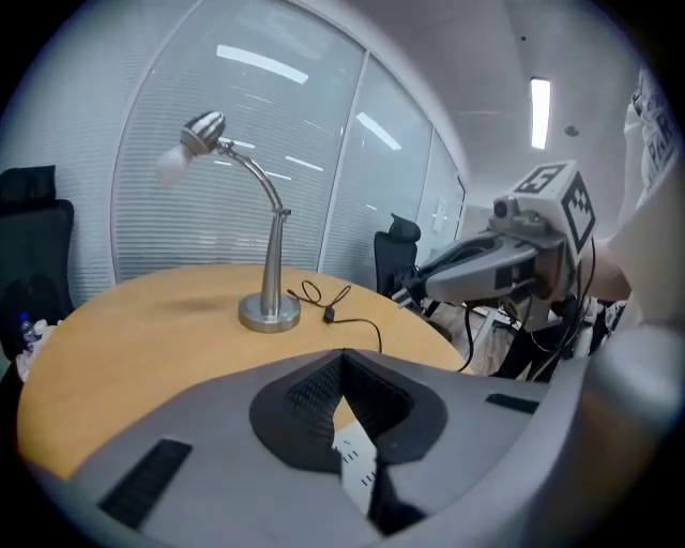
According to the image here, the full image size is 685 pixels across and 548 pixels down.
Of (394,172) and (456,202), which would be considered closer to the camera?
(394,172)

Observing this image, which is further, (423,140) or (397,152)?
(423,140)

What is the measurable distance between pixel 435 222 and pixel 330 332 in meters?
2.170

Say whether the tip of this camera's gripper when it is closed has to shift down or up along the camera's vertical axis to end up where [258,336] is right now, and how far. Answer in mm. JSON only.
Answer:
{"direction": "down", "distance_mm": 79}

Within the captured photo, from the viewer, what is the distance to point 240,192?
0.613 metres

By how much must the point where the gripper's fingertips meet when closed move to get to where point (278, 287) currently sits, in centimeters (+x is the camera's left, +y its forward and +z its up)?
(14.8, 23.9, 1.7)

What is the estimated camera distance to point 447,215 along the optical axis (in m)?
2.202

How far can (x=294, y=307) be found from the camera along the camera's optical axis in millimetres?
382

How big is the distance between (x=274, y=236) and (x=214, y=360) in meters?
0.255

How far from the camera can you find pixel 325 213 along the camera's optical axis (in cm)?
92.3

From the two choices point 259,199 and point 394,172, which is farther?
point 394,172

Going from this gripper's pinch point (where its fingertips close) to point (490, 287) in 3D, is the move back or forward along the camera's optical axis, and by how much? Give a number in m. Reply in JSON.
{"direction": "back", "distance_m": 0.020}

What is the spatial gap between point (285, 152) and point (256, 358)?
853 millimetres

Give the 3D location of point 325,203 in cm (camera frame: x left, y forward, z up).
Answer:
(8.7, 90.1, 39.5)

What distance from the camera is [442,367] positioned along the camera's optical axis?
0.953 feet

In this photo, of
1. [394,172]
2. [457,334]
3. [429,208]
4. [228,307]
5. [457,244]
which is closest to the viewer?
[457,244]

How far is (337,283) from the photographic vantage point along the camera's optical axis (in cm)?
74.8

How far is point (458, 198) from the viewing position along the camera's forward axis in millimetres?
2391

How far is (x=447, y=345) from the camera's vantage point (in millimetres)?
378

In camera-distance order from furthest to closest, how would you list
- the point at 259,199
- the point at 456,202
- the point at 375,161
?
the point at 456,202 → the point at 375,161 → the point at 259,199

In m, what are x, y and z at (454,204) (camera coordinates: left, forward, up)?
(-1.928, 2.299, 1.128)

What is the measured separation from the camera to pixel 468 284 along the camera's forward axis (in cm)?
9.9

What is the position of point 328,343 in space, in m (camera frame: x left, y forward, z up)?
(0.027, 0.324, -0.153)

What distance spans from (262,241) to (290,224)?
17.1cm

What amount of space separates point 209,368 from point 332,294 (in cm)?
45.1

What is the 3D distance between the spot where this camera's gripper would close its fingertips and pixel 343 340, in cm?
25.4

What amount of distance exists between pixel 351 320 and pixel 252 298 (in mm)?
269
